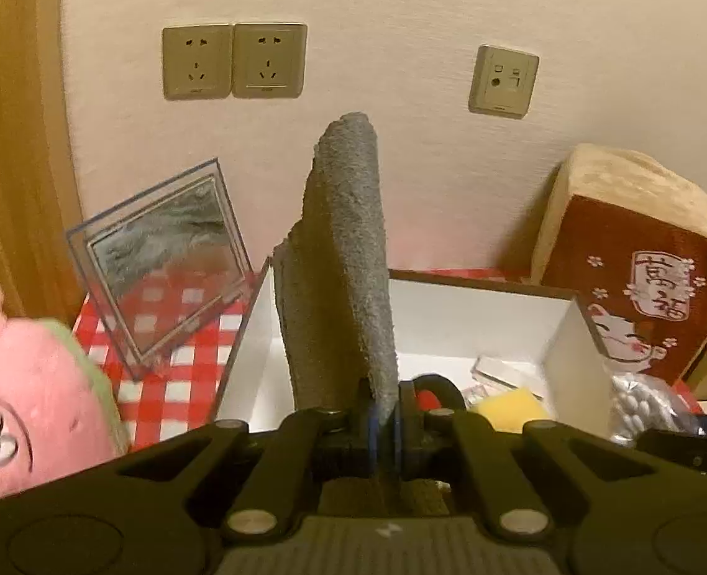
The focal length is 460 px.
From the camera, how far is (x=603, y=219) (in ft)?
1.422

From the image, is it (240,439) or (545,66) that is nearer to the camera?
(240,439)

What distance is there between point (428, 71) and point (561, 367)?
391mm

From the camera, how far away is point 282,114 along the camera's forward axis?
542 millimetres

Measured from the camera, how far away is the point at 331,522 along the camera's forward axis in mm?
62

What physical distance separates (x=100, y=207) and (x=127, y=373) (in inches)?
9.65

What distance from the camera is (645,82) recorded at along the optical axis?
550mm

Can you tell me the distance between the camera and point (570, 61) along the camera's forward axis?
0.529 metres

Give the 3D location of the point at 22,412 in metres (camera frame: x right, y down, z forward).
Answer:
(-0.244, 0.091, 0.267)

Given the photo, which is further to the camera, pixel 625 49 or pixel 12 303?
pixel 625 49

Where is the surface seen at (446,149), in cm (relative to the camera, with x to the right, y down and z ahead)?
(12.2, -18.4, 59.4)

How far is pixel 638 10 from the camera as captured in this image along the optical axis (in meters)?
0.482

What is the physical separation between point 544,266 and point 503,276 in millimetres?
195

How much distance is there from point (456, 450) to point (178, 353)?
1.589ft

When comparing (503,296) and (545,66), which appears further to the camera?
(545,66)

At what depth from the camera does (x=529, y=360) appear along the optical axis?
54.4cm

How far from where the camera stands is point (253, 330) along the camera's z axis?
43.9 centimetres
